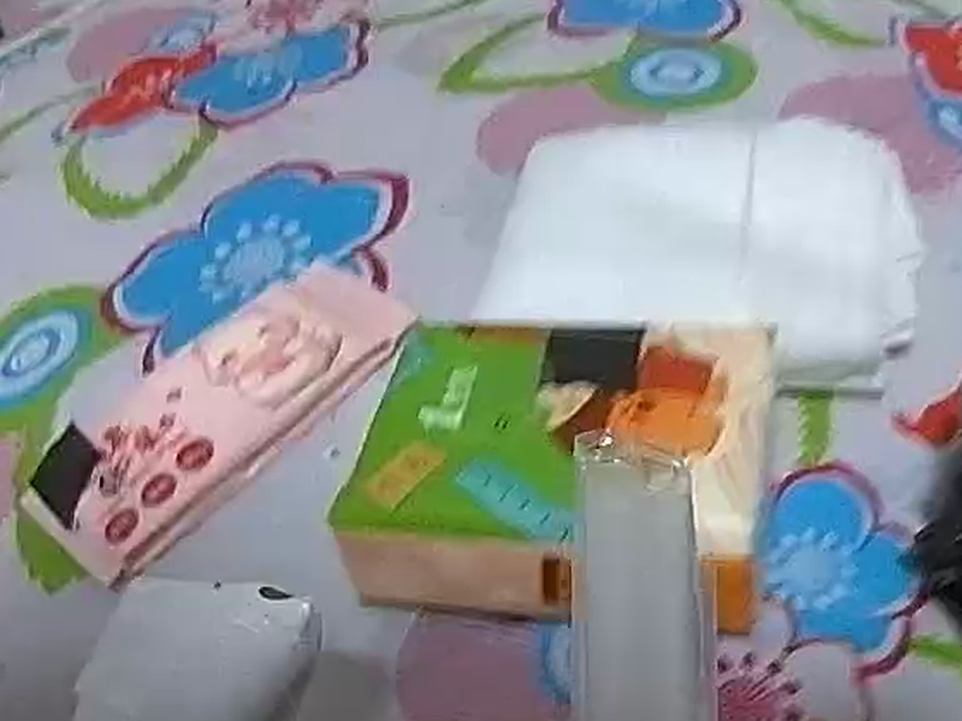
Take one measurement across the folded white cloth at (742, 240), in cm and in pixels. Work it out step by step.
Physical size ~ 9.1 cm
Edges: (513, 192), (917, 278)
Size in the image = sqrt((917 - 513)**2 + (278 - 192)**2) = 413 px
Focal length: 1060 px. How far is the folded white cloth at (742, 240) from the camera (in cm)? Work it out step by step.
Depth = focal length * physical size / size in the image = 1060 * 9.1 / 413 = 23.4 cm
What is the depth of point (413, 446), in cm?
17.8
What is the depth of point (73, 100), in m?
0.347
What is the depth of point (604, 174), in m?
0.228
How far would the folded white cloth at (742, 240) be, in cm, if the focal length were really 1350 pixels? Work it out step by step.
Depth = focal length * physical size / size in the image = 1350 * 9.1 / 413 = 29.7 cm
